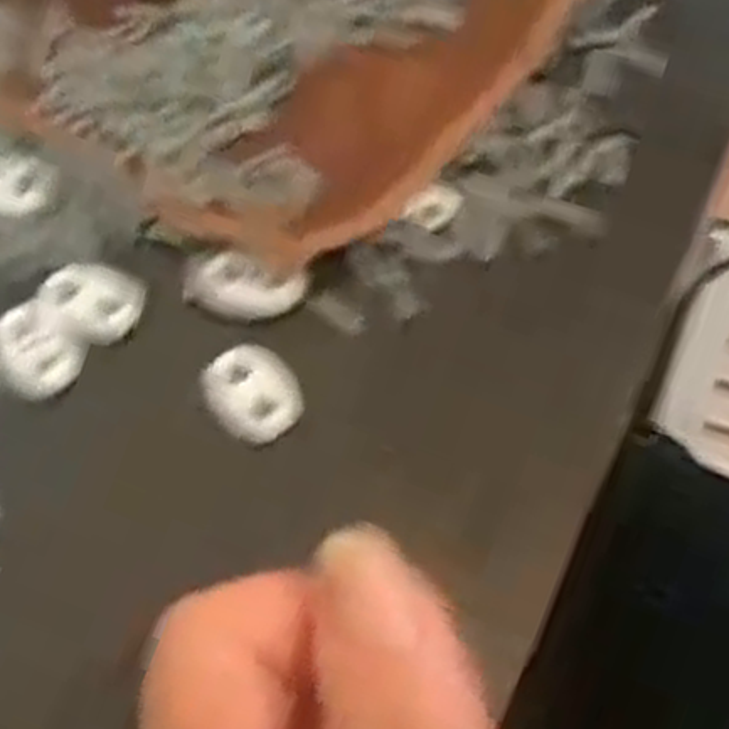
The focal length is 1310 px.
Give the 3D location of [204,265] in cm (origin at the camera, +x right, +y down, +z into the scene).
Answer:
(-3.7, -2.3, 30.3)

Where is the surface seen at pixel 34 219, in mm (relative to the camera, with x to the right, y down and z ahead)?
(-77, -34, 305)

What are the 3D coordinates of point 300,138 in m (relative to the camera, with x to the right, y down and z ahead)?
(-0.016, -0.054, 0.320)

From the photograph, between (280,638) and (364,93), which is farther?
(364,93)

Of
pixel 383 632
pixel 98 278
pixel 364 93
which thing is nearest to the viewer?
pixel 383 632

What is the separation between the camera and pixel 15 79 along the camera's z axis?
1.039ft

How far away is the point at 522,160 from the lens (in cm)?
32.4

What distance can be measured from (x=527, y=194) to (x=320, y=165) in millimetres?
49

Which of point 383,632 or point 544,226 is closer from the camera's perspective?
point 383,632

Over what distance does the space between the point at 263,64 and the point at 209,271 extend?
0.059 metres

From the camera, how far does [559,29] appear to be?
0.343 meters

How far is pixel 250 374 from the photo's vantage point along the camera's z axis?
29.0 centimetres

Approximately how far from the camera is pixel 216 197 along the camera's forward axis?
31.0 centimetres

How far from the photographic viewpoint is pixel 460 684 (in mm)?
192

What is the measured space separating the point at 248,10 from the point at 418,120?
52 millimetres

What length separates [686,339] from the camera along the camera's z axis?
2.696 feet

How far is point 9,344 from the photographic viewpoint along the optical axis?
0.954ft

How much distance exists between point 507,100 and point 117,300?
0.357 ft

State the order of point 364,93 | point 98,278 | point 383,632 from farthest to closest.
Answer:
1. point 364,93
2. point 98,278
3. point 383,632

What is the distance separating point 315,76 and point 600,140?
2.76 inches

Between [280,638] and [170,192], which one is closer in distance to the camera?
[280,638]

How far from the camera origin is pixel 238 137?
318 mm

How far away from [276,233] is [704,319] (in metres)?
0.568
